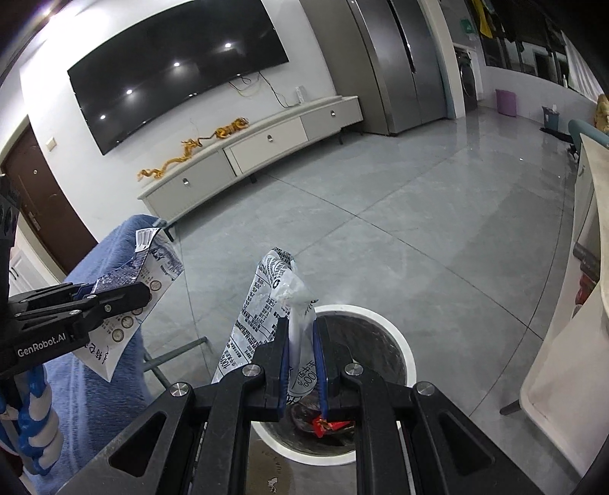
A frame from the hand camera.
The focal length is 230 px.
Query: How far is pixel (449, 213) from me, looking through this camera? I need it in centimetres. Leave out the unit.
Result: 80.6
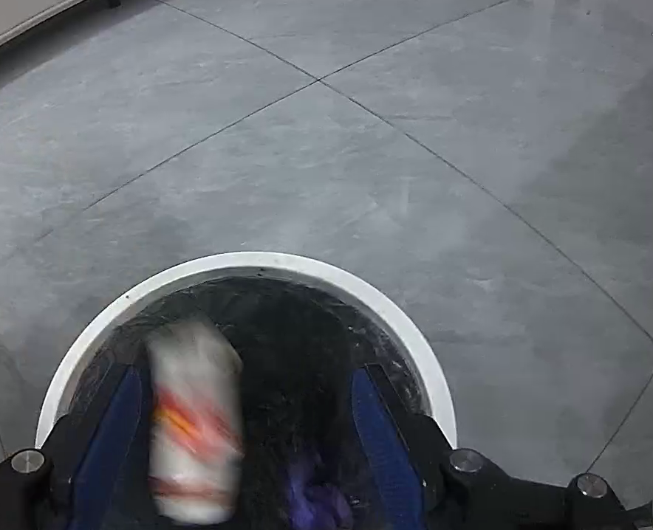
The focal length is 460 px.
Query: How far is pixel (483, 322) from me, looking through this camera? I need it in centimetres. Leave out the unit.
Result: 55.8
